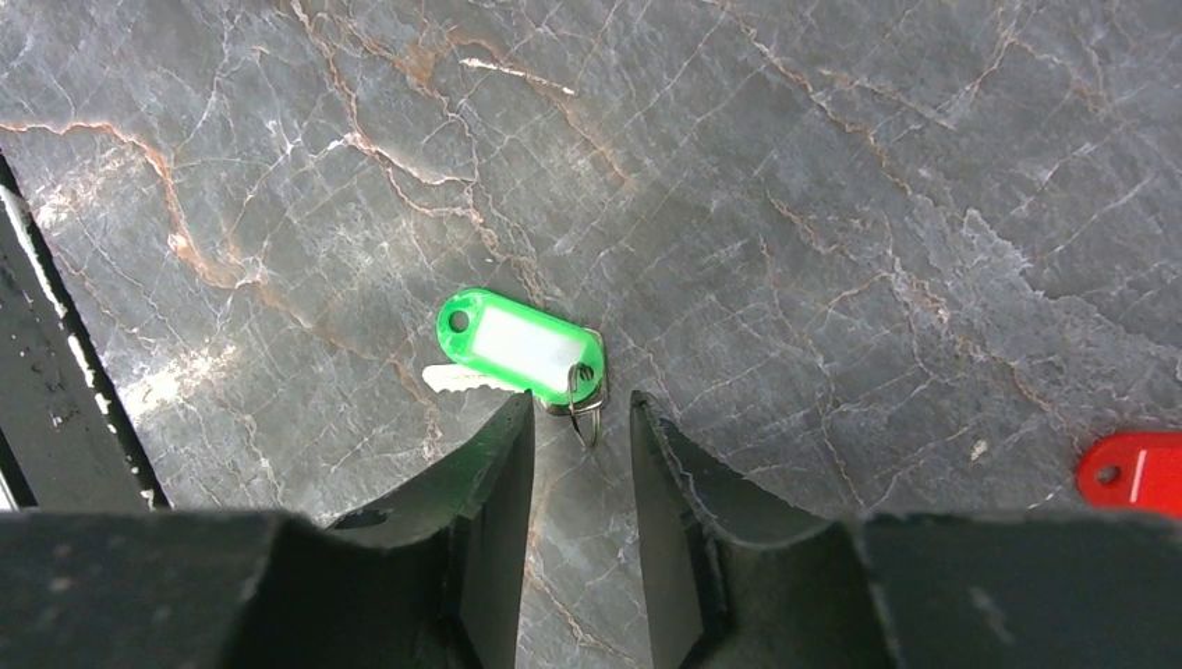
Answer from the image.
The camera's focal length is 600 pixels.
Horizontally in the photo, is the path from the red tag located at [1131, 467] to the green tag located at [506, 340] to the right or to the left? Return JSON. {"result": "left"}
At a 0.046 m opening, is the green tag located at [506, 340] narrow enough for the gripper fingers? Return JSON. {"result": true}
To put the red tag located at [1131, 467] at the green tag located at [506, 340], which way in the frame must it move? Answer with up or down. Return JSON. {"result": "up"}
